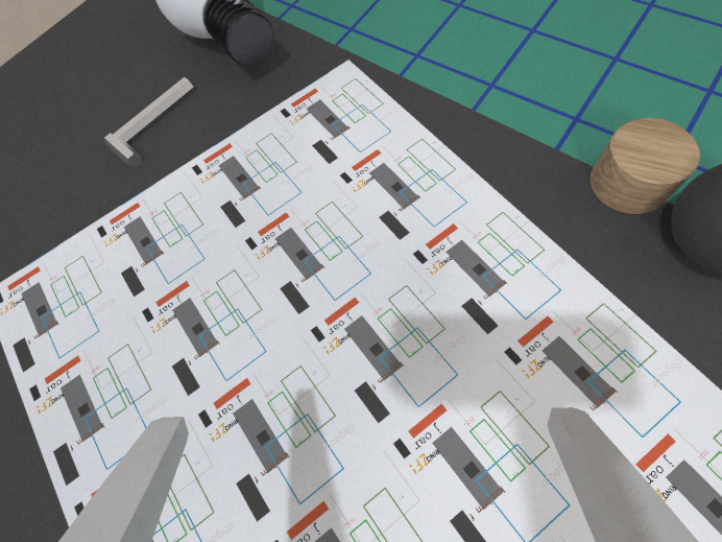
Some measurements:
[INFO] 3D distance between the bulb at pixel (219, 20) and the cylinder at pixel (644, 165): 196 millimetres
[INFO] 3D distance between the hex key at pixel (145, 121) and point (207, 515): 187 millimetres
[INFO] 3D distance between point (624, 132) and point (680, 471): 122 millimetres
